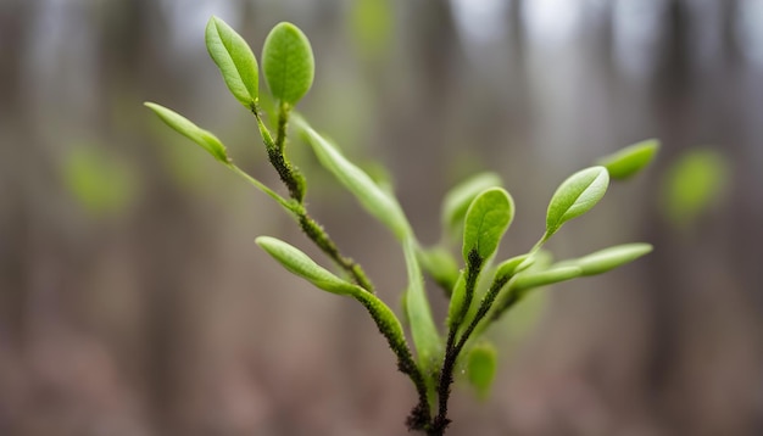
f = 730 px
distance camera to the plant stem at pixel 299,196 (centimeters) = 12
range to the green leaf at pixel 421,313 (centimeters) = 13
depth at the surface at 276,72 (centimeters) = 12
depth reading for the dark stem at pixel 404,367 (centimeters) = 12
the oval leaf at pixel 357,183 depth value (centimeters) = 13
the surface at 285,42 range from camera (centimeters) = 12
